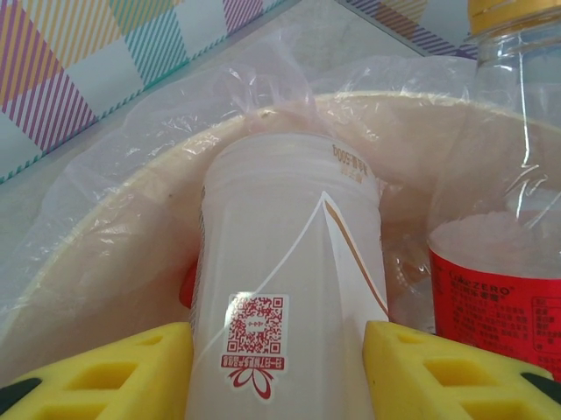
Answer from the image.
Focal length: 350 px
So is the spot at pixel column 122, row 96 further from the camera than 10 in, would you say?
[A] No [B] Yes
[B]
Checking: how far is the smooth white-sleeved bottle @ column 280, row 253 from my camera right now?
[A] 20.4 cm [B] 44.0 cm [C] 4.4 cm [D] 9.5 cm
[D]
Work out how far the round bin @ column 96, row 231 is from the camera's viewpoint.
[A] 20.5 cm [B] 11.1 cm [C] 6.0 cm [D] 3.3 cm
[B]
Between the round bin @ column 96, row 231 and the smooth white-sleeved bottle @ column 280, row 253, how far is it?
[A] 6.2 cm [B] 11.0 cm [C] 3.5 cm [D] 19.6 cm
[A]
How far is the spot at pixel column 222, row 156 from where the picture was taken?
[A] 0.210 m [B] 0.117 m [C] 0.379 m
[B]
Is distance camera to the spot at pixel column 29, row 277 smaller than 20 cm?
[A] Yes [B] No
[A]
